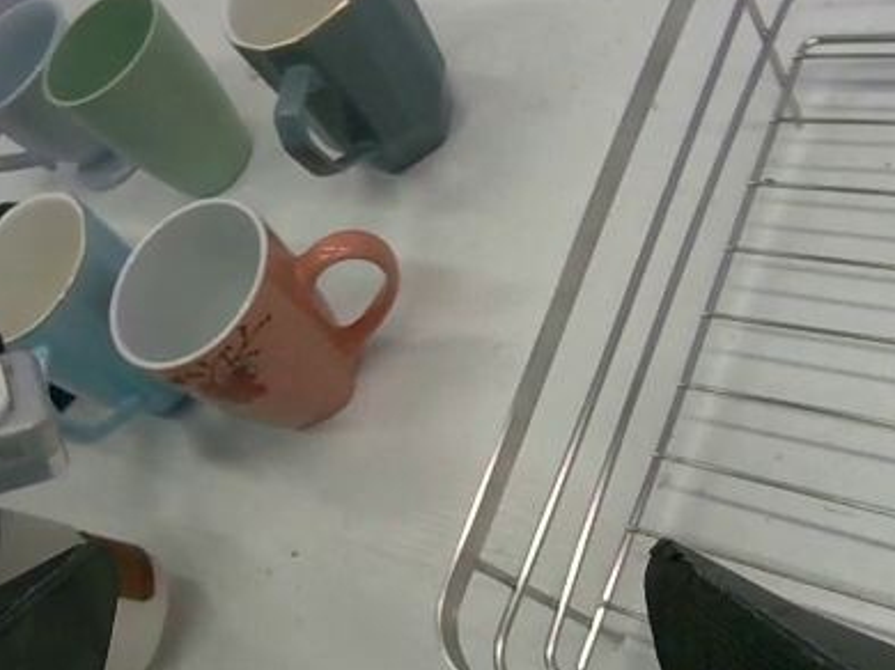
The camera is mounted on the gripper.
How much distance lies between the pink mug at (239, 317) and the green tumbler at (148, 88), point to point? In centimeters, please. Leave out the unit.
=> 18.7
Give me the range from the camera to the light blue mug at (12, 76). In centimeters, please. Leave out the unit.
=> 56.2
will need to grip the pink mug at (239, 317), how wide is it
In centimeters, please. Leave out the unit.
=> 7.4
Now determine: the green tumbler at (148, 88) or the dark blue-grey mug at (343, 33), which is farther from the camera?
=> green tumbler
